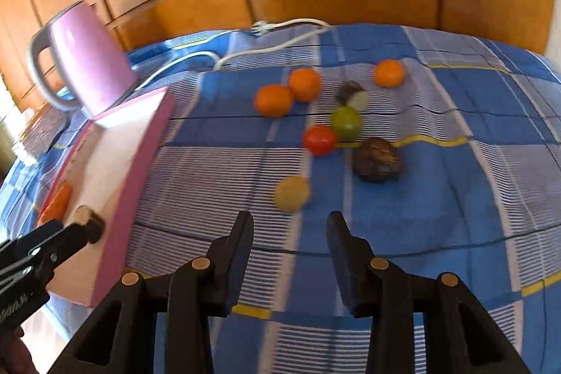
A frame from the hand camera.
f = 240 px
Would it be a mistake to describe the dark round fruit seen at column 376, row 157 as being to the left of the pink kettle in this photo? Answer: yes
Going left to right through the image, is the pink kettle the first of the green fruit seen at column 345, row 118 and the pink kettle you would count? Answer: yes
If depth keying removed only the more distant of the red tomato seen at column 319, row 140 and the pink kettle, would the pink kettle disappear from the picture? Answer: yes
